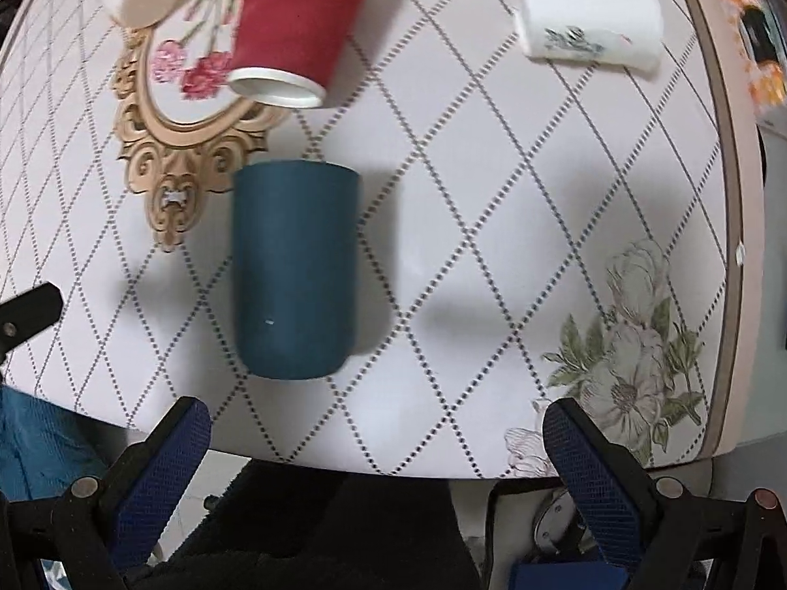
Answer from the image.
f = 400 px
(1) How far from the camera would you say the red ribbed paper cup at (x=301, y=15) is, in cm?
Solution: 18.9
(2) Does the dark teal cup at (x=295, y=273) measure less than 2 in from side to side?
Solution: no
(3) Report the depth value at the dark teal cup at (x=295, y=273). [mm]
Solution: 186
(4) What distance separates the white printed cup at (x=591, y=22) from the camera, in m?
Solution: 0.176
